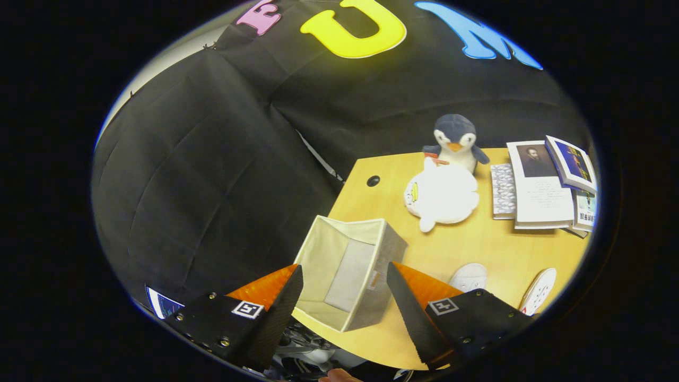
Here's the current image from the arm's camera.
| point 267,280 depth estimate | 10.6 cm |
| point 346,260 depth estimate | 48.0 cm |
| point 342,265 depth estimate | 47.4 cm |
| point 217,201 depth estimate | 68.7 cm |
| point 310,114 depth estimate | 76.6 cm |
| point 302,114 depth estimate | 79.1 cm |
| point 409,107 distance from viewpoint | 50.6 cm |
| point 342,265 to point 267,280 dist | 40.3 cm |
